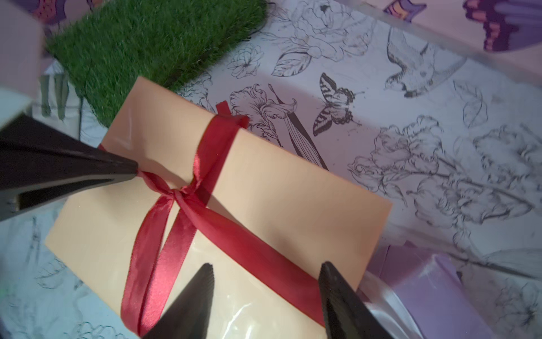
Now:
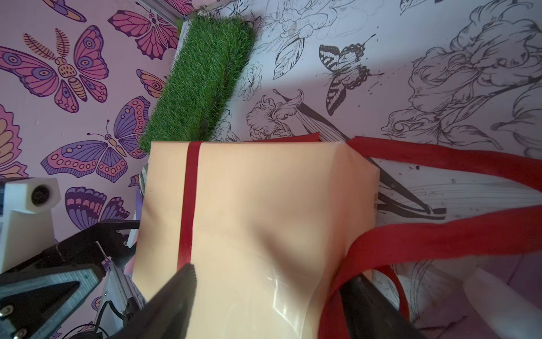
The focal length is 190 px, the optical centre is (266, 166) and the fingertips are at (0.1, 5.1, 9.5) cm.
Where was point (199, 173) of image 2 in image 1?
[229, 156]
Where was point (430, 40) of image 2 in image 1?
[394, 120]
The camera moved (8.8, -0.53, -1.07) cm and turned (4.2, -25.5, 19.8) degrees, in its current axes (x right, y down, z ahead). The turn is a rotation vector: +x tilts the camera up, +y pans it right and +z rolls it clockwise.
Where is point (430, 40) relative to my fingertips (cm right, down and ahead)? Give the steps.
Match in image 1: (394, 120)
Lens distortion: small
With the camera's turn undone = (394, 120) rotated by (-4.2, 25.5, -19.8) degrees = (533, 32)
Parallax in x = 533 - 430 = 103 px
Pixels from centre = 533 - 266 = 267 px
Depth = (focal length * move right - pixels from centre * move ahead) / parallax = (190 * 8.8 - 267 * (-1.07)) / 103 = (1672 - (-285.69)) / 103 = 1957.69 / 103 = 19.0 cm
Right of the camera ~ 16.5 cm
Down from the camera ~ -11.7 cm
From the fingertips = (right, down, depth) - fingertips = (16.5, -11.7, 19.0) - (0.1, 5.1, 9.5) = (16.4, -16.8, 9.5) cm
Would the fingertips close on that exact spot? no
